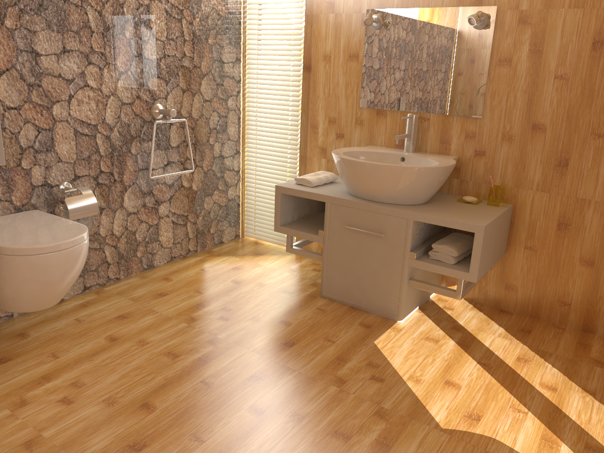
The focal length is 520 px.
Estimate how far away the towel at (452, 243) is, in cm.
253.6
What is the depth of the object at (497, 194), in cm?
261.9
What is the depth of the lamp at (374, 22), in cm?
279.2
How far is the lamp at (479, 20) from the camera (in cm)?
249.3
